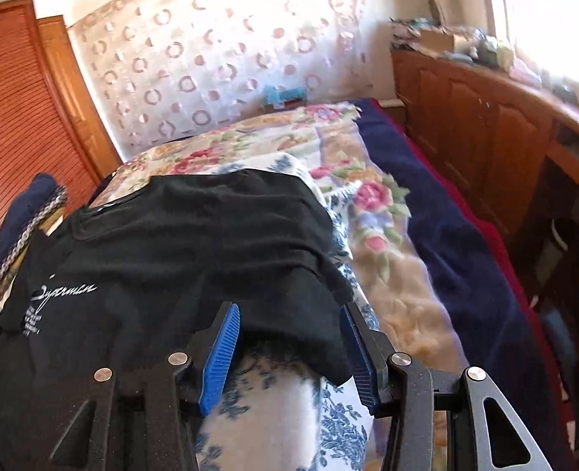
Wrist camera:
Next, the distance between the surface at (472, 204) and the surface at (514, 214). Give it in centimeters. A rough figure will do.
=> approximately 32 centimeters
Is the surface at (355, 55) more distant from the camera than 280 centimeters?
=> no
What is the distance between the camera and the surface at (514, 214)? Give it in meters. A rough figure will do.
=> approximately 0.83 meters
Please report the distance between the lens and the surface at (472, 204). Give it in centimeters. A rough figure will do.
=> approximately 115 centimeters
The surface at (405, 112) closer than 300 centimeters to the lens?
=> yes
